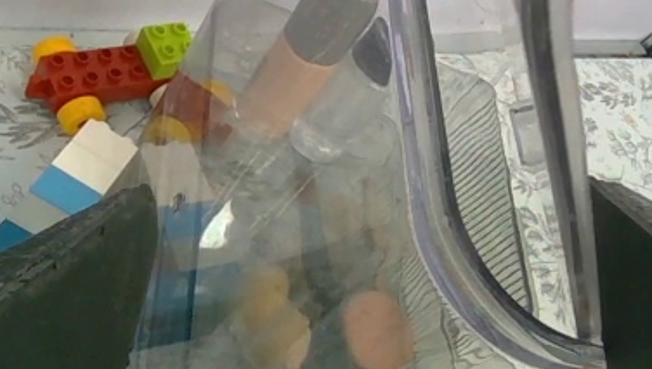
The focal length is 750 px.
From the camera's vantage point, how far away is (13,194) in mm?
449

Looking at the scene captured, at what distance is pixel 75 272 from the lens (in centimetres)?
11.2

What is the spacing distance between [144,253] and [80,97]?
0.358m

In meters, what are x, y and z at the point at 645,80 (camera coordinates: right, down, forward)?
(0.391, -0.126, 0.876)

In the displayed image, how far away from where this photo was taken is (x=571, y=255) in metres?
0.132

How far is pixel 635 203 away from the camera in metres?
0.122

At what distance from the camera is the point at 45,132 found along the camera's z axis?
0.478 metres

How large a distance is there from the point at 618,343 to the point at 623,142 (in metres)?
0.714

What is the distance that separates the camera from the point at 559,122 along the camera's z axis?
12.5 centimetres

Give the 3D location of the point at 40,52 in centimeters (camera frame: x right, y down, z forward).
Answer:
(-18.1, -8.5, 48.1)

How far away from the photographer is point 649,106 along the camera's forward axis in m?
0.846

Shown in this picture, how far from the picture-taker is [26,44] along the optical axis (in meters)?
0.505

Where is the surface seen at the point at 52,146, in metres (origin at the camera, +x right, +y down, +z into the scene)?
(-0.169, -0.025, 0.476)

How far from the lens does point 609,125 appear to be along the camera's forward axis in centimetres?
78.7
